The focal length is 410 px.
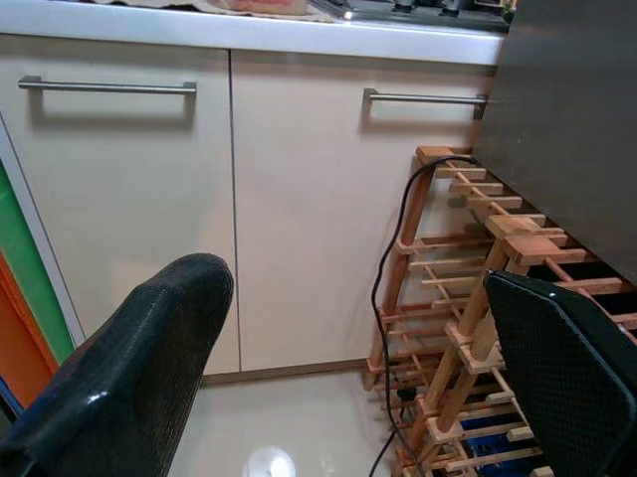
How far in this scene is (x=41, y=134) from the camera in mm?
531

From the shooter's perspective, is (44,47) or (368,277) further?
(368,277)

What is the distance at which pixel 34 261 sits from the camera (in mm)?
633

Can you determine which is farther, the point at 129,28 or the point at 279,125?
the point at 279,125

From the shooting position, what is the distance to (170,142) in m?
0.572

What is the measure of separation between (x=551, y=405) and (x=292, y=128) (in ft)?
1.840

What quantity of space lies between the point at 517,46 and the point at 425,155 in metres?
0.189

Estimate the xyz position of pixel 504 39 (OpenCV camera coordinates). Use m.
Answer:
(0.262, -0.289, 0.563)

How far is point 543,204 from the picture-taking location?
19.59 inches

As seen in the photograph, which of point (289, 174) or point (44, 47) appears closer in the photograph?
point (44, 47)

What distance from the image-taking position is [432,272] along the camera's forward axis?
69.3 centimetres

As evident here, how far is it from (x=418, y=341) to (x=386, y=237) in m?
0.256

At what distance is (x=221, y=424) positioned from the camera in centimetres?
88.5

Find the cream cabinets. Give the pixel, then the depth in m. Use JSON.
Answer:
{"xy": [129, 198], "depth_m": 0.612}

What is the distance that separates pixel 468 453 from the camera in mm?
690

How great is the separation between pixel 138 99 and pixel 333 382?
738 millimetres

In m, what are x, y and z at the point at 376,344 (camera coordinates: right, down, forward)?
(0.130, 0.231, 0.914)

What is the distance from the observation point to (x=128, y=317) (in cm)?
6.7
